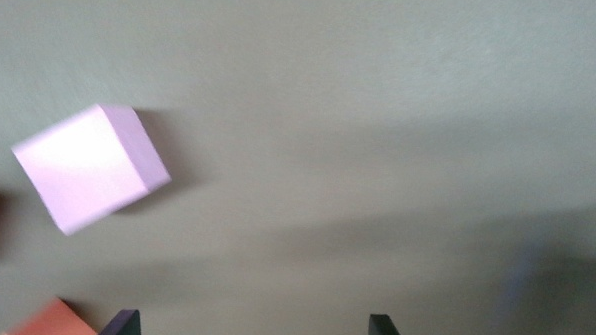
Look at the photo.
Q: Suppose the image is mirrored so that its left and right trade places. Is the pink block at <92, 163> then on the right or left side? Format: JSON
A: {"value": "right"}
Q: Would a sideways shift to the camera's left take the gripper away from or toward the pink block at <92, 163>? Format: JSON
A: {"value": "toward"}
